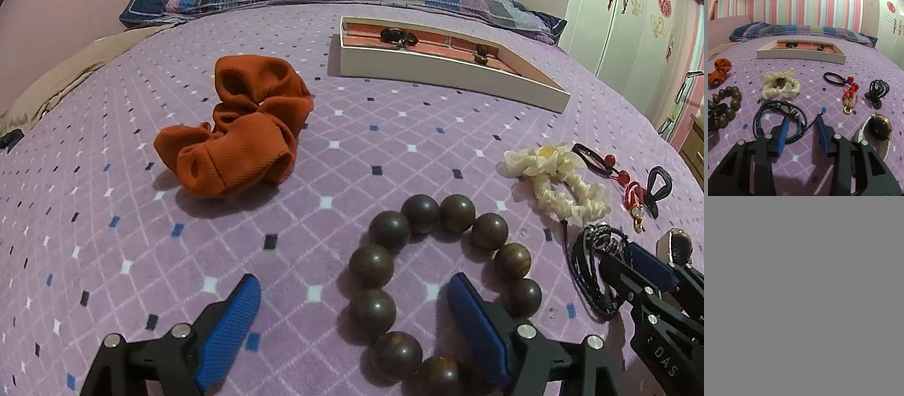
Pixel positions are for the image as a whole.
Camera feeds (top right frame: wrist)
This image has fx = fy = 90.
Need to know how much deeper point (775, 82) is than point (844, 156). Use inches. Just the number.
4.1
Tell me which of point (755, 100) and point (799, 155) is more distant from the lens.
point (755, 100)
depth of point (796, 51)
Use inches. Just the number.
10.9
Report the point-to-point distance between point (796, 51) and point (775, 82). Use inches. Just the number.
6.9
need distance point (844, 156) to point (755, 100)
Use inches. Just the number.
5.9
